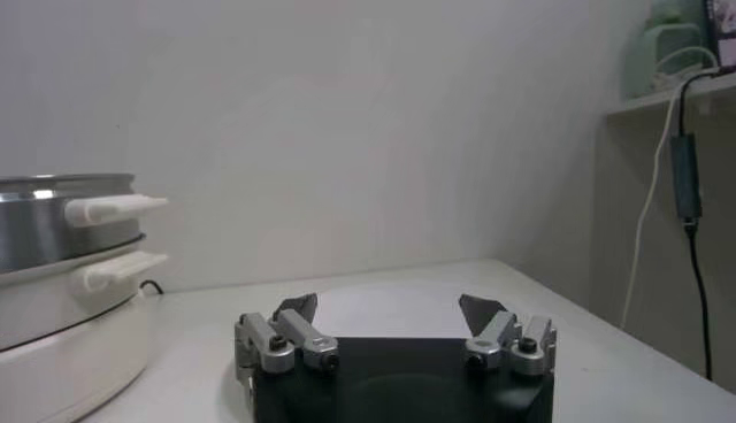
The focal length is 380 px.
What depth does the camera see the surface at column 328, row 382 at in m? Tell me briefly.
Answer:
Somewhere near 0.136 m.
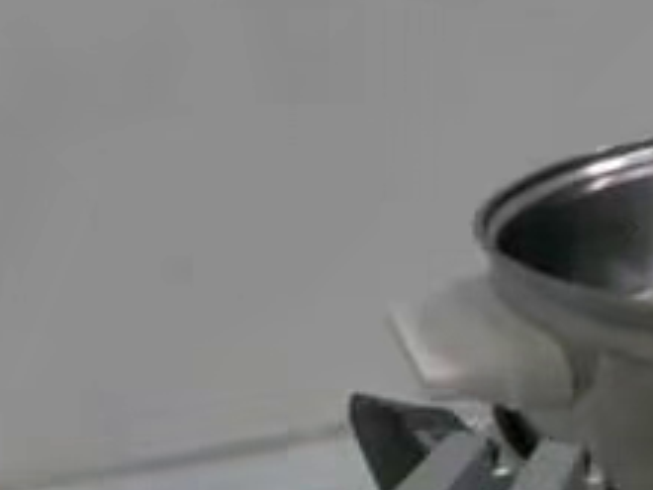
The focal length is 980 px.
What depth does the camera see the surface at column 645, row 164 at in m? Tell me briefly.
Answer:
Somewhere near 0.487 m.
